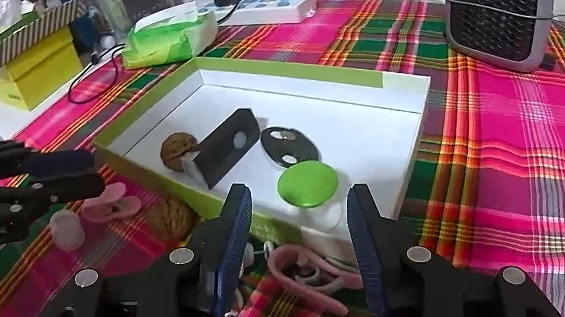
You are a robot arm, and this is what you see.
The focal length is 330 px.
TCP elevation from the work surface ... 60 millimeters
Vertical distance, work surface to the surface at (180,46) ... 28 millimeters
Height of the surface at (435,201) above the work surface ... 0 millimeters
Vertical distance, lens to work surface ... 163 millimeters
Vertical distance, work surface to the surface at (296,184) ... 31 millimeters
